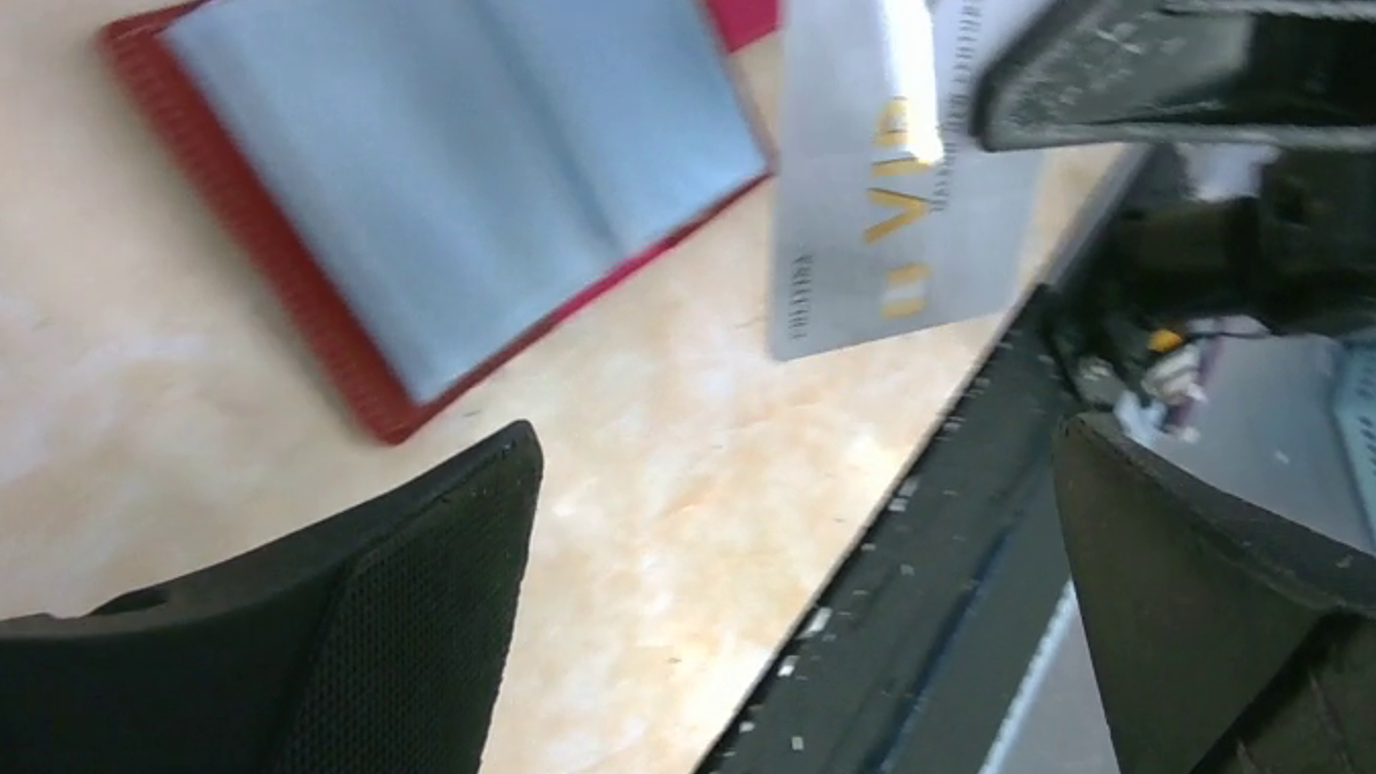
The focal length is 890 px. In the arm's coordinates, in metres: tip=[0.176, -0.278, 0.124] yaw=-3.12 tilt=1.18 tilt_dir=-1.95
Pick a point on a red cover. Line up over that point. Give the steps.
Red cover: at (172, 103)
Where the gripper would land: (501, 442)
Error right in the image ~ -0.081 m
Error up in the image ~ 0.068 m
Image right, in the arm's axes = (cos(yaw), sin(yaw)) = (cos(-3.12), sin(-3.12)) = (-1.000, -0.022)
Image up, in the arm's axes = (-sin(yaw), cos(yaw)) = (0.022, -1.000)
Move = error right * image right + error up * image up = -0.081 * (-1.000, -0.022) + 0.068 * (0.022, -1.000) = (0.082, -0.066) m
New position = tip + move = (0.176, -0.278) + (0.082, -0.066) = (0.258, -0.344) m
Distance to move = sqrt(0.082**2 + (-0.066)**2) = 0.105 m
Lined up before moving (within 0.02 m)? 0.105 >= 0.02, so no
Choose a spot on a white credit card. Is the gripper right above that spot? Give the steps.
White credit card: at (899, 229)
Where the gripper would land: (501, 442)
Error right in the image ~ 0.022 m
Error up in the image ~ 0.039 m
Image right, in the arm's axes = (cos(yaw), sin(yaw)) = (cos(-3.12), sin(-3.12)) = (-1.000, -0.022)
Image up, in the arm's axes = (-sin(yaw), cos(yaw)) = (0.022, -1.000)
Move = error right * image right + error up * image up = 0.022 * (-1.000, -0.022) + 0.039 * (0.022, -1.000) = (-0.021, -0.039) m
New position = tip + move = (0.176, -0.278) + (-0.021, -0.039) = (0.155, -0.317) m
Distance to move = sqrt((-0.021)**2 + (-0.039)**2) = 0.044 m
Lined up (within 0.02 m)? 0.044 >= 0.02, so no
